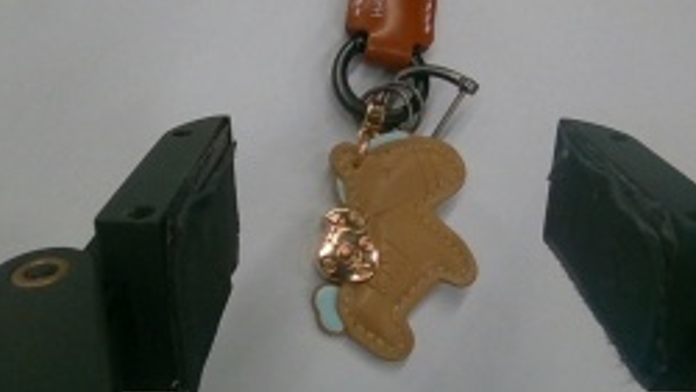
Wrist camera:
Query: Give me the range from the camera to pixel (221, 6).
Result: 0.170 m
Query: Please report the distance between the lens and pixel (647, 118).
Result: 0.195 m
Query: What's the distance from my viewpoint to pixel (469, 204)?
Result: 0.172 m
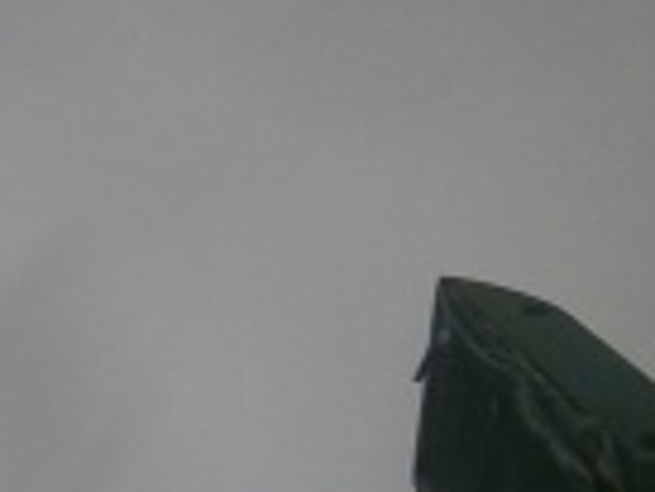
Query: Give me the range from the camera to pixel (21, 164).
Result: 0.192 m
Query: Please report the distance between the lens and pixel (427, 45).
Result: 0.245 m
Query: What's the distance from my viewpoint to pixel (131, 351)?
Result: 0.184 m
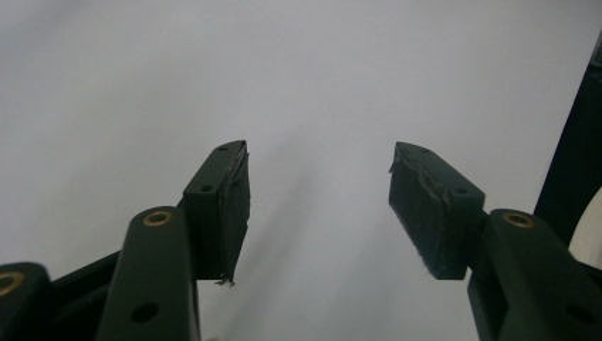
Query: Give me the range from the camera to pixel (324, 83).
Result: 0.190 m
Query: Please report the distance between the lens and pixel (24, 63).
Result: 0.163 m
Query: What's the distance from my viewpoint to pixel (145, 34)?
Result: 0.179 m
